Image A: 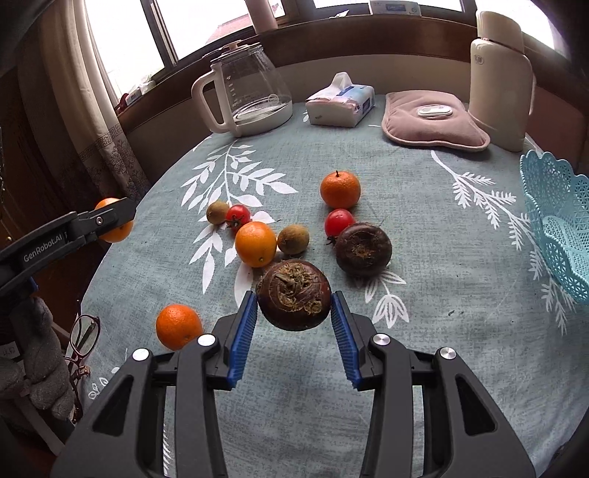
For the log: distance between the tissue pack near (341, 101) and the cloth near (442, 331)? 346 millimeters.
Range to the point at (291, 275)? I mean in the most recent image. 108 millimeters.
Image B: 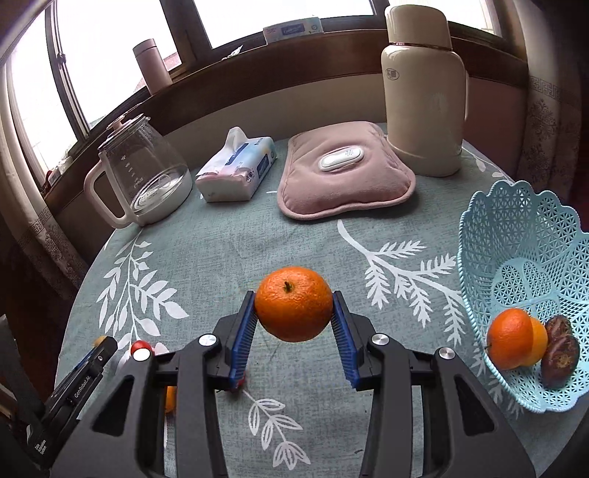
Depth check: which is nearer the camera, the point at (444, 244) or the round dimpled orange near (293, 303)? The round dimpled orange near (293, 303).
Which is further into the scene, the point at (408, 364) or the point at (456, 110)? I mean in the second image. The point at (456, 110).
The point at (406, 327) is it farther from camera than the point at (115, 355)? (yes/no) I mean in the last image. No.
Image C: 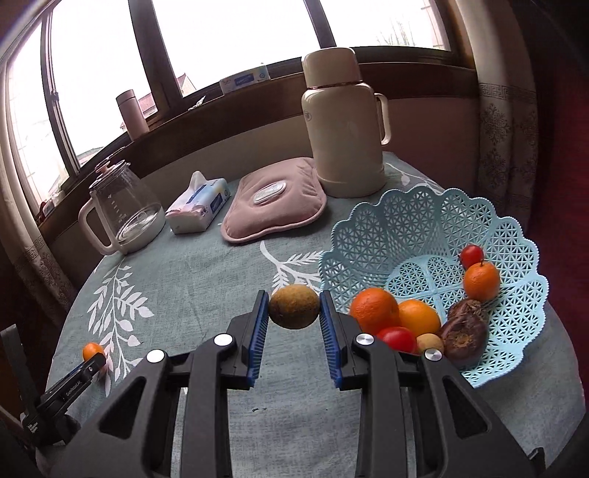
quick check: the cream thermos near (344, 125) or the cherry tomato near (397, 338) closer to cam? The cherry tomato.
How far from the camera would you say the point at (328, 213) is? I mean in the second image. 242 millimeters.
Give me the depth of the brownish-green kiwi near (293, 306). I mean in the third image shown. 107 millimeters.
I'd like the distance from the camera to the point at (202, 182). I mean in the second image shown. 320 millimeters.
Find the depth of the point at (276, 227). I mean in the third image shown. 309 millimeters.
